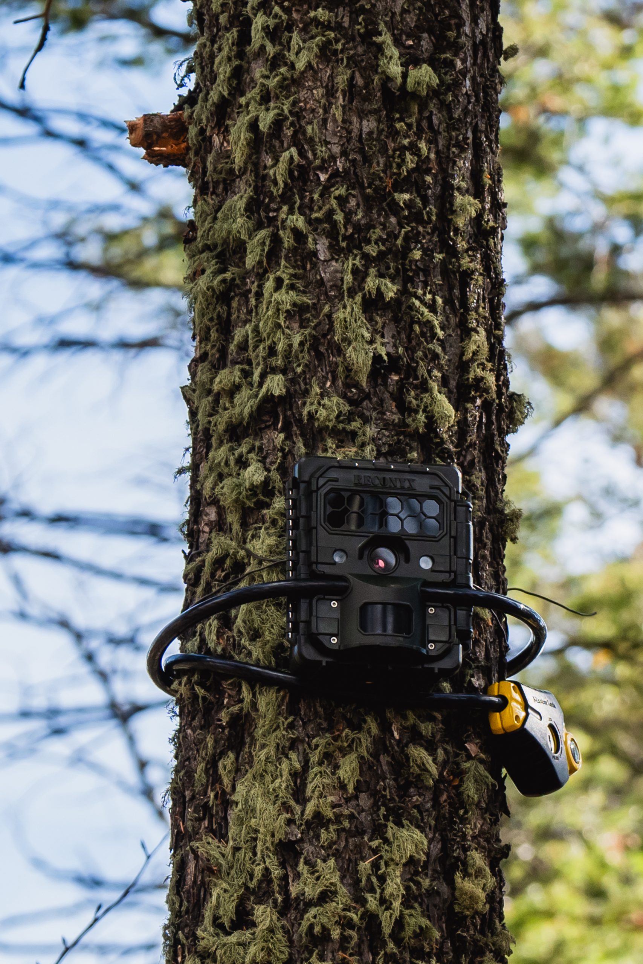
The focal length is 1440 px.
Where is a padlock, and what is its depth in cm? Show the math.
Location: (532, 739)
Edges: (507, 680), (553, 790)
Apparent size = sqrt((553 - 507)**2 + (790 - 680)**2) = 119 px
True size ~ 7.8 cm
Depth = focal length * true size / apparent size = 1440 * 7.8 / 119 = 94.4 cm
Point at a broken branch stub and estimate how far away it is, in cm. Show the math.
Location: (161, 138)
Edges: (125, 121), (187, 154)
Apparent size = sqrt((187 - 125)**2 + (154 - 121)**2) = 70 px
True size ~ 5.6 cm
Depth = focal length * true size / apparent size = 1440 * 5.6 / 70 = 115.2 cm
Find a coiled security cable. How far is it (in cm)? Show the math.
Location: (327, 688)
Edges: (153, 642), (544, 639)
Apparent size = sqrt((544 - 153)**2 + (642 - 639)**2) = 391 px
True size ~ 24.6 cm
Depth = focal length * true size / apparent size = 1440 * 24.6 / 391 = 90.6 cm
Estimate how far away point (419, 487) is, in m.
0.907
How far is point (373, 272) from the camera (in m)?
0.969
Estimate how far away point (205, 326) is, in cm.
102.4
